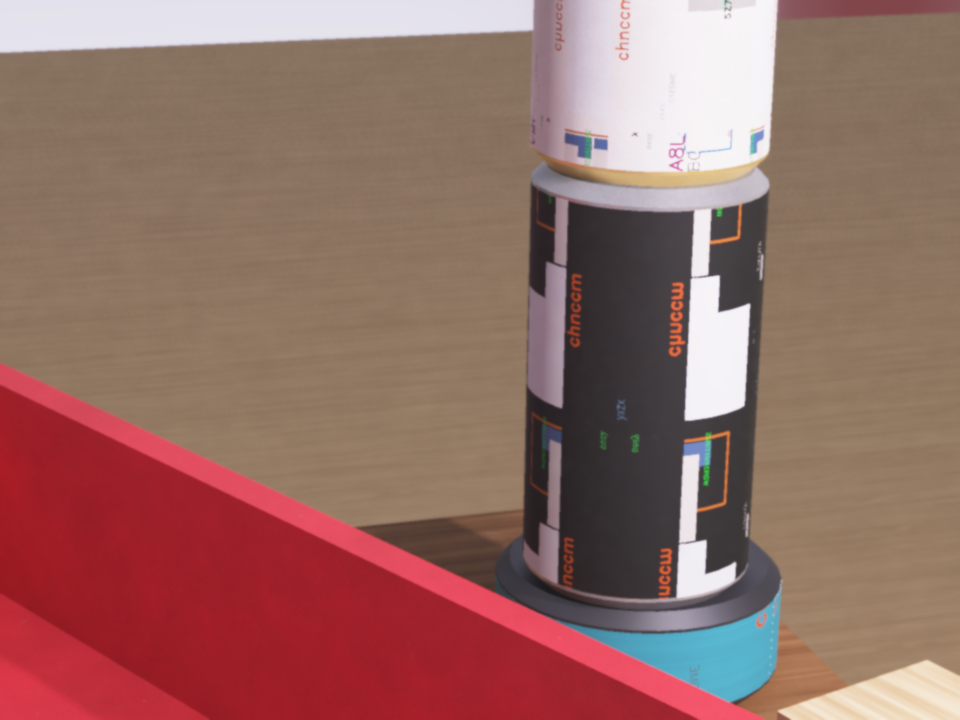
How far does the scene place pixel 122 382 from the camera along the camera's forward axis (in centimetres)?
286.1

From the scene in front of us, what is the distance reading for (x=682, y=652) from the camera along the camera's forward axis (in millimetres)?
647

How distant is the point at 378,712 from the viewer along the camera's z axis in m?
0.587

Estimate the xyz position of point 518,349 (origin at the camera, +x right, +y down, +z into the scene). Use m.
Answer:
(0.051, -0.014, 3.011)

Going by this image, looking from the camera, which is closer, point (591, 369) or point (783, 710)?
point (783, 710)

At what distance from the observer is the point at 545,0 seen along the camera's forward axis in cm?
61.3

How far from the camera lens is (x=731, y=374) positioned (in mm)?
631

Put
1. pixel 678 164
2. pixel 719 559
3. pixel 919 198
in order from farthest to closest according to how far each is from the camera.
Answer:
pixel 919 198 > pixel 719 559 > pixel 678 164

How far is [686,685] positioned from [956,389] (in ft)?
7.986

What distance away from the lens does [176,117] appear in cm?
432.8

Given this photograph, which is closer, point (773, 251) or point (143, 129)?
point (773, 251)

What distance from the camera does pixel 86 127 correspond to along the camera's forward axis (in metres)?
4.235

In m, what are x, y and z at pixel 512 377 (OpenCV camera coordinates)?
(0.041, 0.022, 2.902)

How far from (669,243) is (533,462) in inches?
3.20

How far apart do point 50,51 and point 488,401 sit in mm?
2429

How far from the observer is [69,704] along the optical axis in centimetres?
65.7

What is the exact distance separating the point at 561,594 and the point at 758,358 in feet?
0.288

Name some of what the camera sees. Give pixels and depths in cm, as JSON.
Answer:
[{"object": "can", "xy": [642, 386], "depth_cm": 62.3}]
